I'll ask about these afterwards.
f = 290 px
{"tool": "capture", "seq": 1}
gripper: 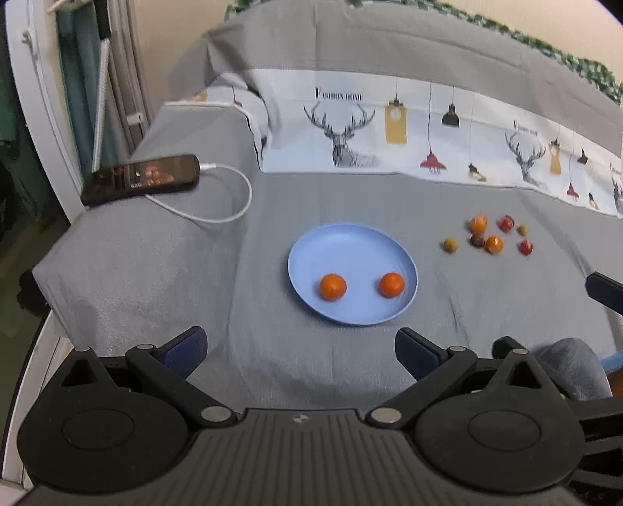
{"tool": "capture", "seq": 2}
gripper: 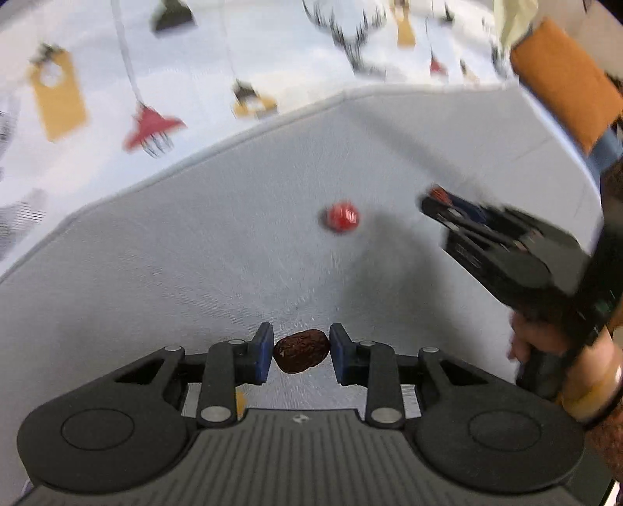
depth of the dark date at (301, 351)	5.1 inches
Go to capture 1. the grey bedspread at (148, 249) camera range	10.7 inches
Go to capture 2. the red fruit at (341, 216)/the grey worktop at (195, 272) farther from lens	The red fruit
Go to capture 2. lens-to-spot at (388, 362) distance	3.4 inches
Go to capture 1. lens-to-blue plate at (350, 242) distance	19.2 inches
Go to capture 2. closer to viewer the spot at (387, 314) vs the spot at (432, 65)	The spot at (387, 314)
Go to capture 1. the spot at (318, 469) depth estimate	1.7 inches
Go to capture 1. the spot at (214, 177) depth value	15.0 inches
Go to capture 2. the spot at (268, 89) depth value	13.4 inches
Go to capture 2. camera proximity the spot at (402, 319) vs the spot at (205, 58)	The spot at (402, 319)
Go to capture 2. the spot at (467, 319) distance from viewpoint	10.2 inches
